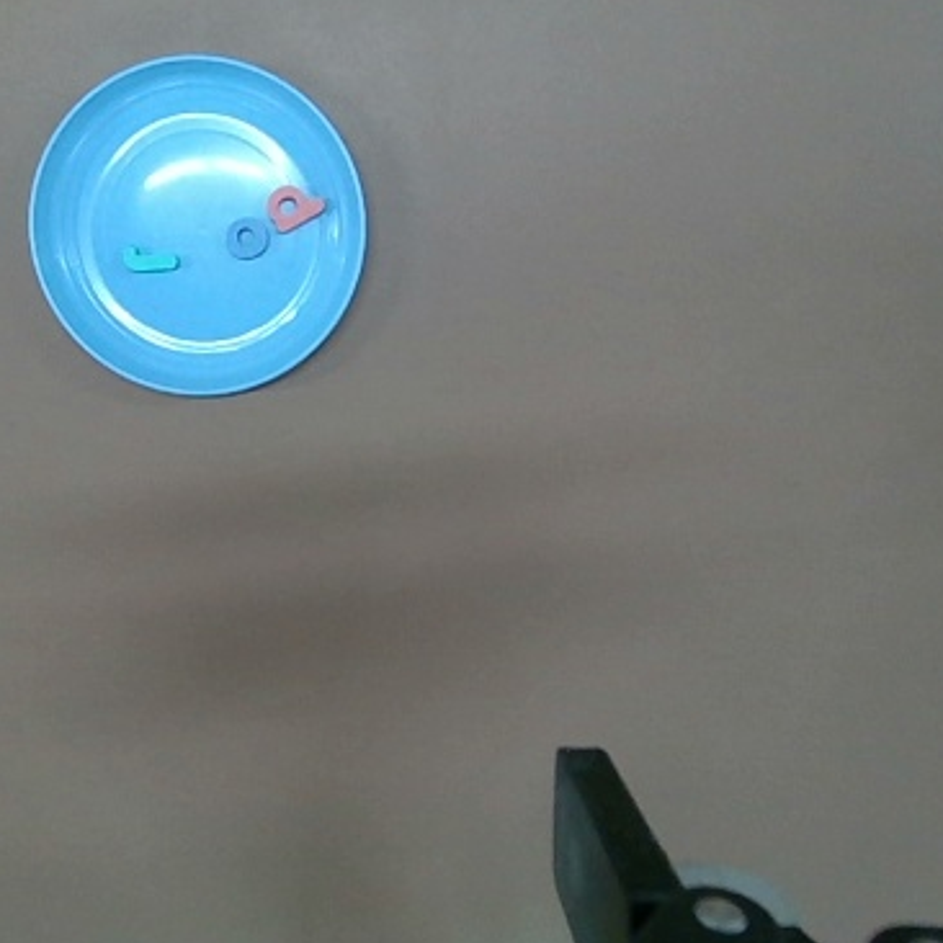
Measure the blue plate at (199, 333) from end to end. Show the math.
True span ≈ 19.8 cm
Edges: (198, 57), (198, 395)
Apparent span = 395 - 57 = 338 px
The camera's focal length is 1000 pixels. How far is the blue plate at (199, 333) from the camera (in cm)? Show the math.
Depth = focal length * true span / apparent span = 1000 * 19.8 / 338 = 58.6 cm
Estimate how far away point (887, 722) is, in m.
0.66
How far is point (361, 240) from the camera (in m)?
0.59
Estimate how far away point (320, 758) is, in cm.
66.0
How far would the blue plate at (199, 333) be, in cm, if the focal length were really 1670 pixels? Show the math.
Depth = focal length * true span / apparent span = 1670 * 19.8 / 338 = 97.8 cm
